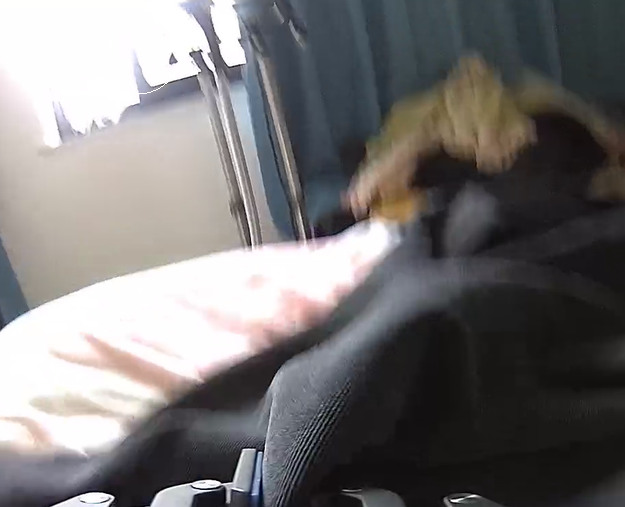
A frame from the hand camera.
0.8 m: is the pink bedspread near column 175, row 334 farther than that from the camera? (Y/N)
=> N
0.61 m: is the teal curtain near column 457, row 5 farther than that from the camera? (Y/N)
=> Y
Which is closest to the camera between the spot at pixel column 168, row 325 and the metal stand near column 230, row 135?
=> spot at pixel column 168, row 325
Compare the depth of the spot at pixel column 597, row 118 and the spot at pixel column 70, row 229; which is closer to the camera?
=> spot at pixel column 597, row 118
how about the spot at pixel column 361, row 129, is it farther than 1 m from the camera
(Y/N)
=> Y
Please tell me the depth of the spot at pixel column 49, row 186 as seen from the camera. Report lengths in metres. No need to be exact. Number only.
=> 1.6
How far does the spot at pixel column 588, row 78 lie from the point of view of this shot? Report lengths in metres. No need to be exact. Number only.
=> 1.6
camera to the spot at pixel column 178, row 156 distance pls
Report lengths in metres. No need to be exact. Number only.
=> 1.6
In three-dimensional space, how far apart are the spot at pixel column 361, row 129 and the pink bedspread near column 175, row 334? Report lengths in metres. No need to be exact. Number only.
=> 1.3
